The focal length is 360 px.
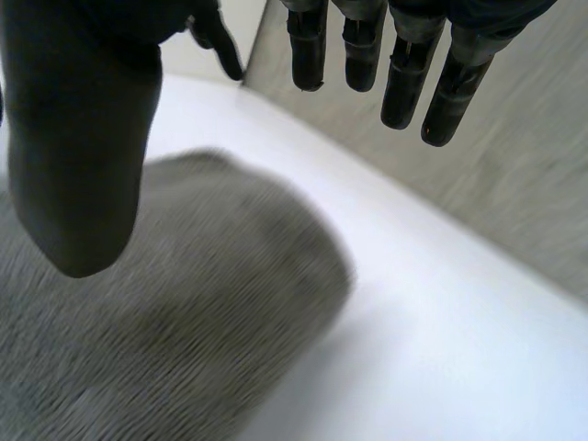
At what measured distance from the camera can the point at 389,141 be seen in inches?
26.66

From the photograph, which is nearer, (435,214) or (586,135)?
(586,135)

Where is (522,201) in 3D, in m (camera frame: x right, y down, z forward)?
(0.353, -0.024, 0.548)

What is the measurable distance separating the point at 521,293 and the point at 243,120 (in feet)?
1.759

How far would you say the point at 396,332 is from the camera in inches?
14.37

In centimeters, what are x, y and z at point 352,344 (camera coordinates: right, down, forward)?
(5.8, 11.9, 33.9)

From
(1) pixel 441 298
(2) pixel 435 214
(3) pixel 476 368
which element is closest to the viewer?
(3) pixel 476 368

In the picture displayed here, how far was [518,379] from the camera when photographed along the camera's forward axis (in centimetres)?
35.7

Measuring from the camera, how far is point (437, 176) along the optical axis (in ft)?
2.056

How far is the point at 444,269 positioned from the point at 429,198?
199 mm

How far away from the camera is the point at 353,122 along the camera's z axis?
0.721 metres

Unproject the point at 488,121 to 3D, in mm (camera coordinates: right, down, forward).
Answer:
(310, -151, 564)

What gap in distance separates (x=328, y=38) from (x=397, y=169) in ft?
1.007

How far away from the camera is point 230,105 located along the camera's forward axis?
73.1 centimetres

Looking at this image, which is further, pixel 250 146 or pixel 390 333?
pixel 250 146

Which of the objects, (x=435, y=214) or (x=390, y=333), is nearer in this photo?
(x=390, y=333)

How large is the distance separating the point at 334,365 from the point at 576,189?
1.447ft

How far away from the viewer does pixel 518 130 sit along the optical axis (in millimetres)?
539

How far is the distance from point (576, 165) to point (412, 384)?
1.329 feet

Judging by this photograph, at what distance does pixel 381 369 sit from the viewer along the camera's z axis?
32.6 centimetres

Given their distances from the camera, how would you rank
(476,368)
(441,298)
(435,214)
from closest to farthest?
(476,368) → (441,298) → (435,214)

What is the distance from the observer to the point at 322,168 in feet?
2.077

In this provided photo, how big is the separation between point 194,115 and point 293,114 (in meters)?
0.259
